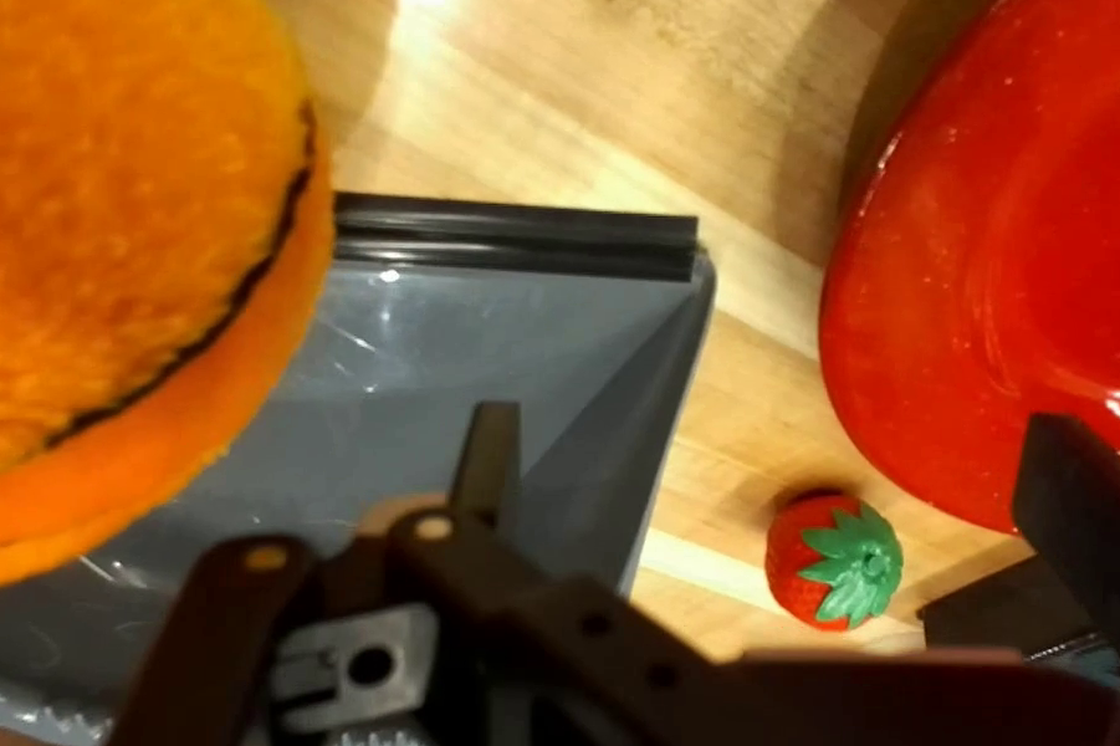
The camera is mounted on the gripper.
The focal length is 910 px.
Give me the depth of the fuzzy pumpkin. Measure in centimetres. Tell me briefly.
The fuzzy pumpkin sits 10.9 cm from the camera.
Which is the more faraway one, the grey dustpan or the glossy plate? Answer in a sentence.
In terms of distance to the camera, between the grey dustpan and the glossy plate the larger belongs to the grey dustpan.
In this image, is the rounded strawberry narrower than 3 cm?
No
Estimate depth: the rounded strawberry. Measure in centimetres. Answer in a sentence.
The rounded strawberry lies at roughly 28.3 cm from the camera.
